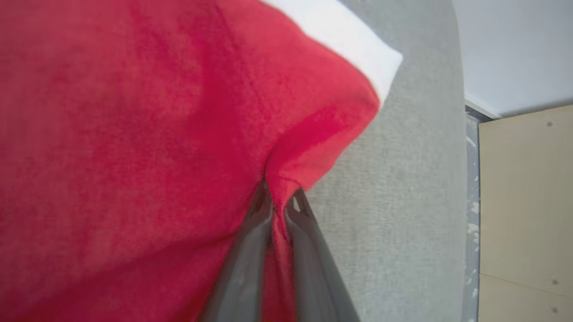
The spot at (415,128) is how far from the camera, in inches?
7.1
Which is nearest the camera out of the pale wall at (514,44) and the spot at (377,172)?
spot at (377,172)
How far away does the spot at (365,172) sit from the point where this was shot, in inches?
6.0
